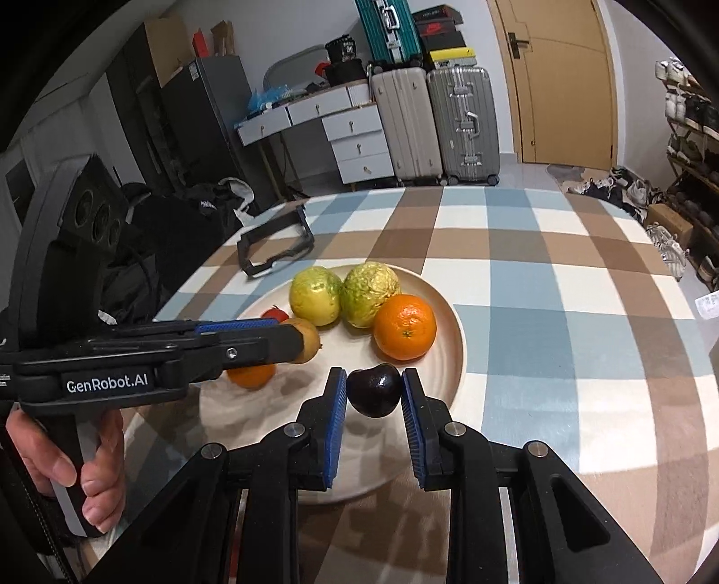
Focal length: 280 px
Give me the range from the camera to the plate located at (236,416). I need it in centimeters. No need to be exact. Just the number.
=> 18
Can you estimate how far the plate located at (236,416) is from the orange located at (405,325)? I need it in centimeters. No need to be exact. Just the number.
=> 14
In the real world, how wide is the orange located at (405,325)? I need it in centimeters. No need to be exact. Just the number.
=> 4
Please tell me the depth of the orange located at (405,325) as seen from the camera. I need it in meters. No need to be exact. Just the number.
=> 0.17
